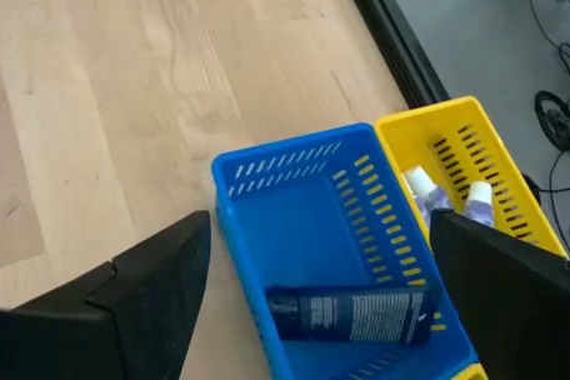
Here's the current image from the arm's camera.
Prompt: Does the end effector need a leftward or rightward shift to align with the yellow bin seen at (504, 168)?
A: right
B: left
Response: A

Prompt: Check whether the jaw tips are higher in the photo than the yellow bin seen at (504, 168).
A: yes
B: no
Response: B

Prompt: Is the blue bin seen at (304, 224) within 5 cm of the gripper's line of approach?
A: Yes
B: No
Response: B

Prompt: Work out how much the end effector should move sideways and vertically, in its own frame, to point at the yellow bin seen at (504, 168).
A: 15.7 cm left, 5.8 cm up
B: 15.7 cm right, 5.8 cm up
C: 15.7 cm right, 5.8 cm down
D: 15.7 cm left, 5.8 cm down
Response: C

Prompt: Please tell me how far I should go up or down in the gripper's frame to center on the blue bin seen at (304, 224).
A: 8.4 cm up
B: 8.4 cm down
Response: B

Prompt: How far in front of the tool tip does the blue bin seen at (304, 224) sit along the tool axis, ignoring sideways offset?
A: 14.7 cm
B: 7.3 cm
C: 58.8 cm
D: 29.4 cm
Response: A

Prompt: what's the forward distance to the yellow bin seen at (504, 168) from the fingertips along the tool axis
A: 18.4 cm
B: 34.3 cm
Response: A

